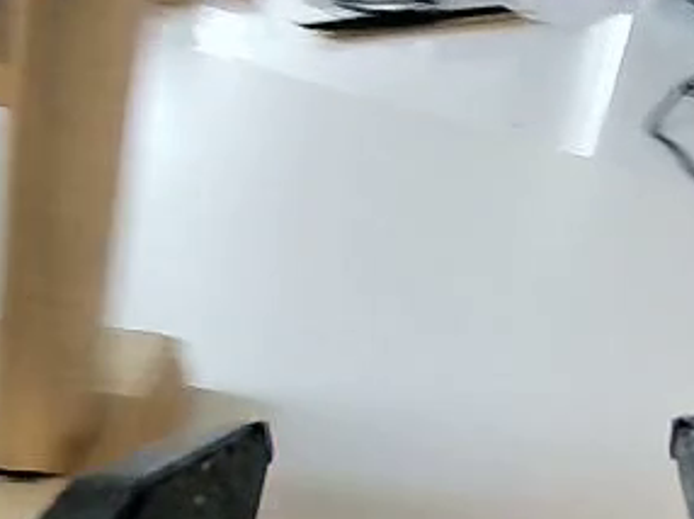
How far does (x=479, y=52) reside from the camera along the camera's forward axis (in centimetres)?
57.4

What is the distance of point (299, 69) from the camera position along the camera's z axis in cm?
51.6

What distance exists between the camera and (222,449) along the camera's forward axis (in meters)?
0.09

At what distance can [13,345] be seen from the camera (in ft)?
0.68

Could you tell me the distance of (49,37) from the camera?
0.605 ft

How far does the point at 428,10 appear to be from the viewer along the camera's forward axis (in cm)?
63.3

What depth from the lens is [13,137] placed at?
0.638ft
